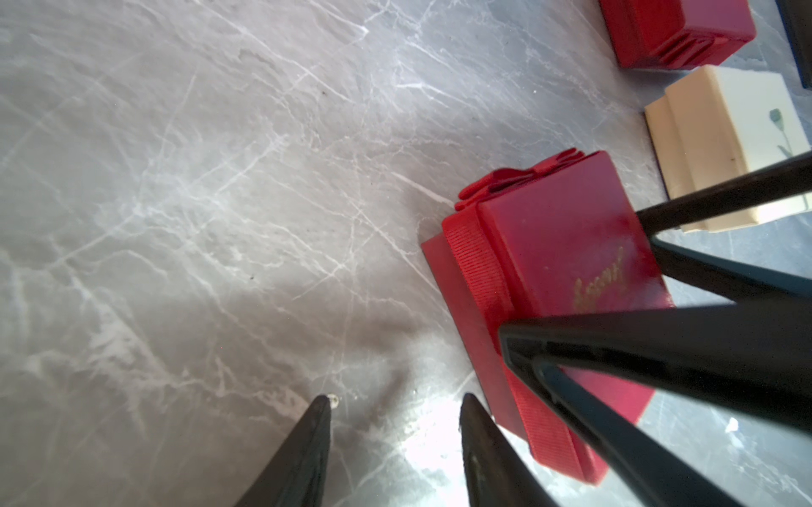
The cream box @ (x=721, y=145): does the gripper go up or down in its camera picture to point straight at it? up
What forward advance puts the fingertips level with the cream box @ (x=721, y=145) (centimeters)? 10.5 centimetres
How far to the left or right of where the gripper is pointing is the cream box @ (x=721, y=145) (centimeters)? right: 18.2 centimetres
